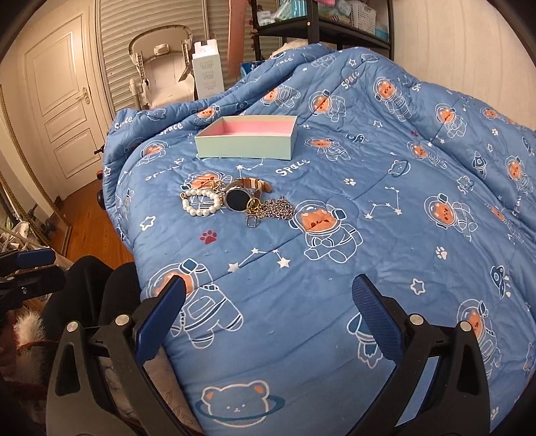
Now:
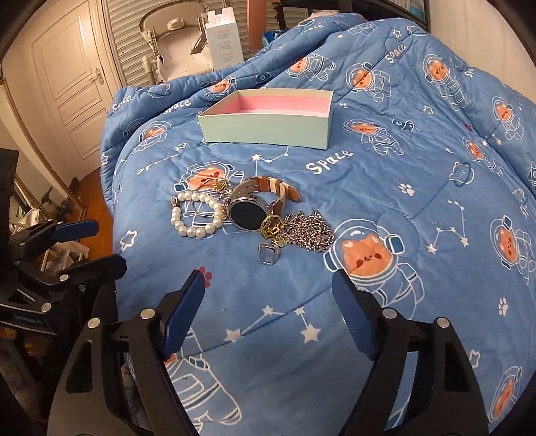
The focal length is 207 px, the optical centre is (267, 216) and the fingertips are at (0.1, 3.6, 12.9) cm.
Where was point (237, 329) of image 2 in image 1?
[236, 263]
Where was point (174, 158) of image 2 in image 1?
[175, 168]
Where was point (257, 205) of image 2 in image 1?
[244, 192]
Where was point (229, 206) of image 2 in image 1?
[226, 194]
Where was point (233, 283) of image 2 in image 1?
[231, 238]
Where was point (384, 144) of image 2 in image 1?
[335, 153]
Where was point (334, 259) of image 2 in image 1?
[296, 222]
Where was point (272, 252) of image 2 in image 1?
[254, 220]
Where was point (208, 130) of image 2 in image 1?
[201, 148]
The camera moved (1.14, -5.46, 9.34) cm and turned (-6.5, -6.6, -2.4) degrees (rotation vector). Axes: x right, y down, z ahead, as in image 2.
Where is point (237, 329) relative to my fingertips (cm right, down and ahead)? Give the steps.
Same point in image 1: (236, 263)
Lens distortion: too large to triangulate
Estimated depth ≈ 12.8 cm
Right of the camera ≈ -2.1 cm
Down from the camera ≈ 7.9 cm
From the fingertips = (right, down, depth) − fingertips = (-2.1, 7.9, 12.8) − (0.1, 3.6, 12.9) = (-2.2, 4.3, -0.1) cm
Between the fingers? no
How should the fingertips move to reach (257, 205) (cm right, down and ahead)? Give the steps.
Same point in image 1: (244, 192)
Lens distortion: small
Corrected for the turn = (244, 192) rotated by (6.5, 6.6, 2.4) degrees = (269, 168)
Disparity in y = 168 − 205 = -37 px
Pixels from centre = 168 − 216 = -48 px
Depth = (focal length × move down − pixels from centre × move ahead) / disparity = (207 × (-5.46) − (-48) × 9.34) / (-37) = (-1130.22 − (-448.32)) / (-37) = -681.9 / (-37) = 18.4 cm
Right of the camera = (x − centre x) × depth / focal length = (257 − 267) × 18.4 / 207 = -0.9 cm
Down from the camera = (y − centre y) × depth / focal length = (205 − 216) × 18.4 / 207 = -1.0 cm
From the fingertips = (right, down, depth) − fingertips = (-0.9, -1.0, 18.4) − (0.1, 3.6, 12.9) = (-1.0, -4.6, 5.5) cm
Between the fingers? no
